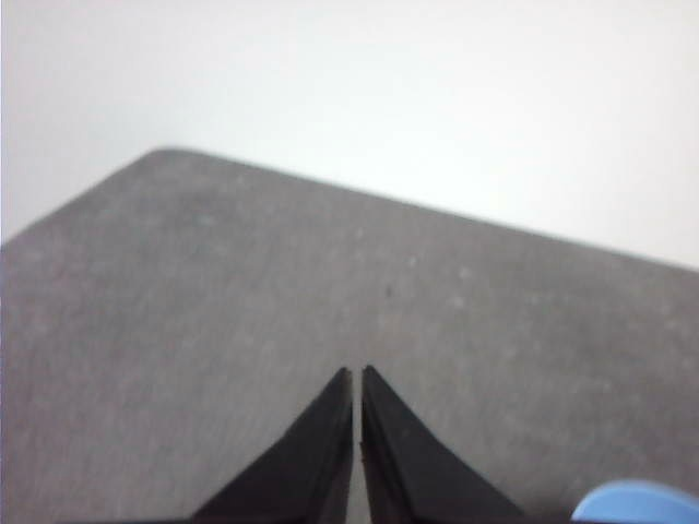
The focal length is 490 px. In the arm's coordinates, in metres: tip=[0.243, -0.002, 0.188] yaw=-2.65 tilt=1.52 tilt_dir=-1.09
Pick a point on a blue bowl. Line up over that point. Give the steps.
Blue bowl: pixel (639, 504)
Going straight down, the gripper lands: below the image
Offset right in the image ≈ 0.187 m
Offset up in the image ≈ 0.102 m
Image right, in the arm's axes = (cos(yaw), sin(yaw)) = (cos(-2.65), sin(-2.65)) = (-0.882, -0.472)
Image up, in the arm's axes = (-sin(yaw), cos(yaw)) = (0.472, -0.882)
Move = offset right * image right + offset up * image up = 0.187 * (-0.882, -0.472) + 0.102 * (0.472, -0.882) = (-0.117, -0.178) m
New position = tip + move = (0.243, -0.002) + (-0.117, -0.178) = (0.126, -0.180) m
Distance to move = sqrt((-0.117)^2 + (-0.178)^2) = 0.213 m
Already lined up (within 0.02 m)? 0.213 >= 0.02, so no
